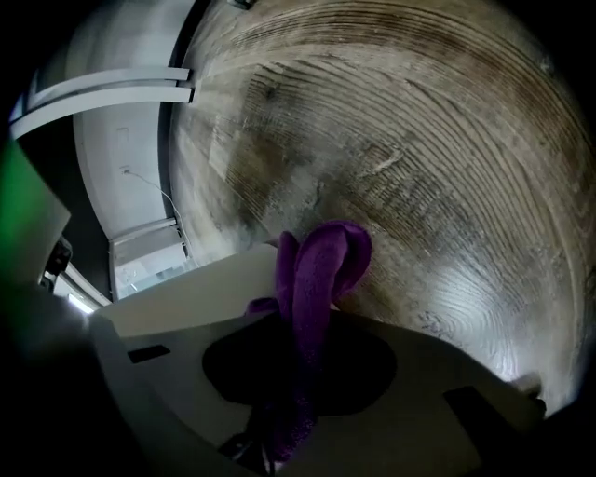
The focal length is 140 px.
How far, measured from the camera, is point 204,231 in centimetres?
42.3

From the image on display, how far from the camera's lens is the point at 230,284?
0.418 ft

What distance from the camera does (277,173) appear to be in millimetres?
148

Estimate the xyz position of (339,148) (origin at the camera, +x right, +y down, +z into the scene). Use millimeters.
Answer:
(31, -73, 98)

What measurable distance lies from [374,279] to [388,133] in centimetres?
11.5

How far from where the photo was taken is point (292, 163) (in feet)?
0.429

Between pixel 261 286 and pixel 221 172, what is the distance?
9.09 inches

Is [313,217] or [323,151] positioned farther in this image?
[313,217]

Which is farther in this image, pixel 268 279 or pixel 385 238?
pixel 268 279

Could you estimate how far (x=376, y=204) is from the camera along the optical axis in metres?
0.096

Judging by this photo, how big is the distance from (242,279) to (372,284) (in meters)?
0.126

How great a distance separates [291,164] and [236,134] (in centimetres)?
13.0

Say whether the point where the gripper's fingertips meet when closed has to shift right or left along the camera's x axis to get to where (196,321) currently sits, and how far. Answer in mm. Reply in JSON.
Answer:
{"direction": "left", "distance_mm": 79}

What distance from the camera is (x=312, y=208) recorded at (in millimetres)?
133

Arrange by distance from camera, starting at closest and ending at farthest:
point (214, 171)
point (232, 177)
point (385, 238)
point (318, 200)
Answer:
1. point (385, 238)
2. point (318, 200)
3. point (232, 177)
4. point (214, 171)

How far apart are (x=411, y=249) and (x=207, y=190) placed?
407 millimetres

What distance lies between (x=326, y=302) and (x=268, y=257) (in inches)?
4.10

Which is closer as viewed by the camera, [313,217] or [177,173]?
[313,217]

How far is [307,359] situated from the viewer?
0.244 feet

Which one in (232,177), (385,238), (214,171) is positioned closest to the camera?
(385,238)

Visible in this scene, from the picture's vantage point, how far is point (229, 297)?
0.116 meters

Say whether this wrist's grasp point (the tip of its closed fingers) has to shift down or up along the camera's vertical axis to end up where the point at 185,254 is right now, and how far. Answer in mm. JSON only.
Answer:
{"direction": "down", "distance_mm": 96}

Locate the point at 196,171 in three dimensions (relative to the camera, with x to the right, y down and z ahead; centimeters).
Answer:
(-30.6, -20.3, 33.6)

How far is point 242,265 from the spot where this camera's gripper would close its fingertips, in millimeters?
77

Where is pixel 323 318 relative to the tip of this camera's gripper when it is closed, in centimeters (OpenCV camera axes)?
(2.1, -0.5, -2.7)

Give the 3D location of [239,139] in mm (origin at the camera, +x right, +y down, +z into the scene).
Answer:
(-89, -149, 171)

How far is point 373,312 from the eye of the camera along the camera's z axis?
0.403ft
